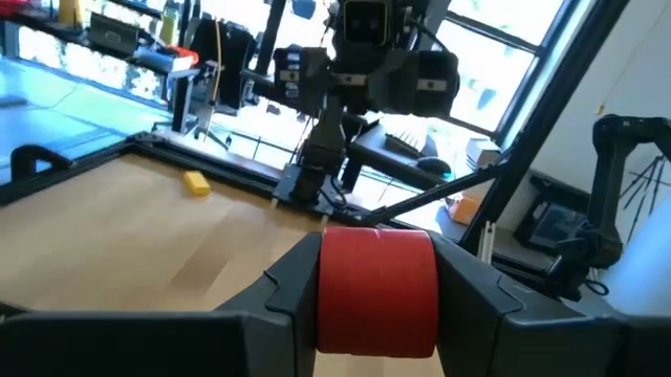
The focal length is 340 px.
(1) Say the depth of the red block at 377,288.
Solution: 0.08 meters
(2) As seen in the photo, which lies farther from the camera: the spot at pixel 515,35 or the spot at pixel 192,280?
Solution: The spot at pixel 515,35
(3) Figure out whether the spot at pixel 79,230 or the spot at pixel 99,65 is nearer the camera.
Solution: The spot at pixel 79,230
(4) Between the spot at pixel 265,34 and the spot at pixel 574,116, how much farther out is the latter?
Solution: 1.69 meters
